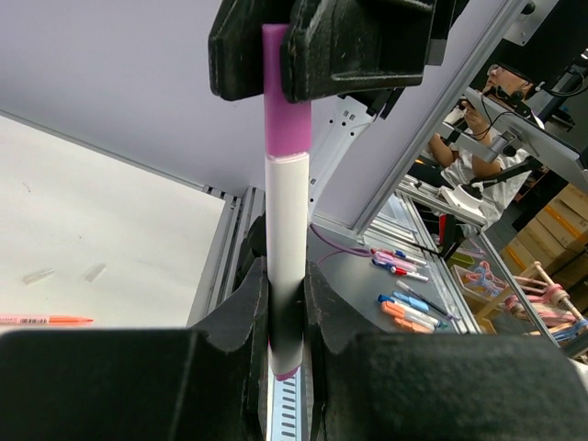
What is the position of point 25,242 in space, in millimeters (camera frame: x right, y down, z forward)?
(-367, 25, 481)

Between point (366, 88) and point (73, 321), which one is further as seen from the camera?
point (73, 321)

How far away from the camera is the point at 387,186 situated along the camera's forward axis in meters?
0.847

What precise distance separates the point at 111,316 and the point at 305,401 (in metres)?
0.278

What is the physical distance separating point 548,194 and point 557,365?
4.768 metres

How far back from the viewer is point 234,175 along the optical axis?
84.0 cm

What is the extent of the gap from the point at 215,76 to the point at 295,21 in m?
0.020

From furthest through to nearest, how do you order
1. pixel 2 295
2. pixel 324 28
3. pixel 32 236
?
pixel 32 236, pixel 2 295, pixel 324 28

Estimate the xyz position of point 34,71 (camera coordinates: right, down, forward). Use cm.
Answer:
(-52.4, -30.7, 71.0)

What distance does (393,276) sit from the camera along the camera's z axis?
83.4 centimetres

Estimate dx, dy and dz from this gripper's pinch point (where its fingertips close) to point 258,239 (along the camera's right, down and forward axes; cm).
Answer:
(-5.1, 0.3, 37.0)

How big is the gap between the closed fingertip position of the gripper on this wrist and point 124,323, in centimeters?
39.0

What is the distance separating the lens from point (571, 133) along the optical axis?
4.818 meters

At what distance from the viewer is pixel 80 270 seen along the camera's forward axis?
0.485 meters

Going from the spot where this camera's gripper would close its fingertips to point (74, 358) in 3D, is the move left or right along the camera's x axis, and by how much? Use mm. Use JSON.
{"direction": "left", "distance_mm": 18}

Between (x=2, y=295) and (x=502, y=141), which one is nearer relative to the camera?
(x=2, y=295)

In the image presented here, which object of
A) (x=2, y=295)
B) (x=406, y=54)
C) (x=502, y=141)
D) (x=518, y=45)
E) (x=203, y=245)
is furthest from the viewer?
(x=502, y=141)

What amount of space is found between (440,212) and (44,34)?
1284 mm

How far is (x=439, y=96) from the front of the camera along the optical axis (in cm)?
73.9

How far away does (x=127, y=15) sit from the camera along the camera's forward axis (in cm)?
65.8

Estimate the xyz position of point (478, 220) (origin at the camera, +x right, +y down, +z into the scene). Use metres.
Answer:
(0.717, -0.015, 1.396)

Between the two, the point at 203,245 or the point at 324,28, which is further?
the point at 203,245

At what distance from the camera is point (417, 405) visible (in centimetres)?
3.0

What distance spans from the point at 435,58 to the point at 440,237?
3.262 ft

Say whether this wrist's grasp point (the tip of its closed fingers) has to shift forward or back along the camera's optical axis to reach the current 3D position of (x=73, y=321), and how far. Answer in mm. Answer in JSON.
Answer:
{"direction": "forward", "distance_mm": 276}

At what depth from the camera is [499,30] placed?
0.663 metres

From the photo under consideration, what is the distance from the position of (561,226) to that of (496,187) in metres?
2.560
